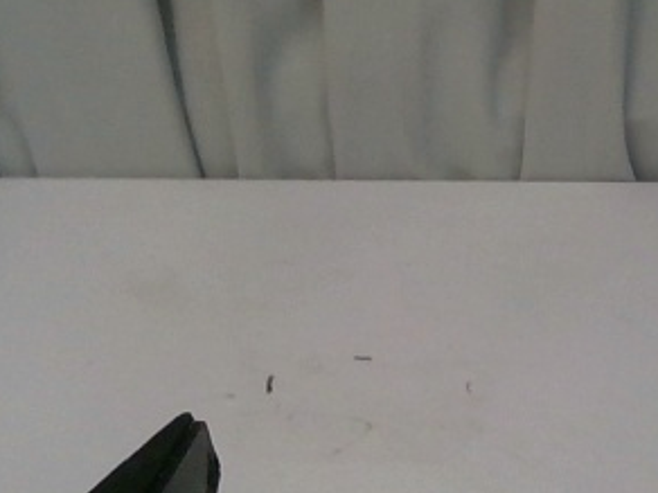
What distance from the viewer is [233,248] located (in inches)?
25.12

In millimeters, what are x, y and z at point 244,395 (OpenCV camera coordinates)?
(-44, 79, 495)

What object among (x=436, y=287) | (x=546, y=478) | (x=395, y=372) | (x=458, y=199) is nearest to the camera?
(x=546, y=478)

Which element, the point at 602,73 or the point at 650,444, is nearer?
the point at 650,444

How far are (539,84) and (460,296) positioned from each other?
0.157 metres

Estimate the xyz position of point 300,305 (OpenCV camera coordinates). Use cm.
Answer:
(-1.6, 3.6, 56.6)

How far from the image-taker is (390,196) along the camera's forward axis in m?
0.689

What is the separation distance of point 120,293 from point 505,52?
29.8 centimetres

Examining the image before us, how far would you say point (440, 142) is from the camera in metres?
0.638

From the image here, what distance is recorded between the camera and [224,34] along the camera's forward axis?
1.985ft

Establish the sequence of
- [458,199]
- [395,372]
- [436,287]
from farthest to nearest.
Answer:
[458,199] > [436,287] > [395,372]

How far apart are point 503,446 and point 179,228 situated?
0.318 metres

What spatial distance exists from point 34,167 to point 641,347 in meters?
0.459

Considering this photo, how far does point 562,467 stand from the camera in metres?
0.425

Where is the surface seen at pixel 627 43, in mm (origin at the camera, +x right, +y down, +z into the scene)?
(200, -136, 578)

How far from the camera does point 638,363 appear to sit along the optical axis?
0.484m

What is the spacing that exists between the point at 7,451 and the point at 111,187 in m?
0.295

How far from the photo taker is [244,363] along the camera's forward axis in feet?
1.700

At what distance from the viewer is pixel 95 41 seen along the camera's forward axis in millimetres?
630

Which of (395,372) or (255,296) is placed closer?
(395,372)

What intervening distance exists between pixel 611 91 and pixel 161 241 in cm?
33.0

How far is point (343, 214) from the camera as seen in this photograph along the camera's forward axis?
0.670 meters

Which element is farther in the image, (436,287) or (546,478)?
(436,287)
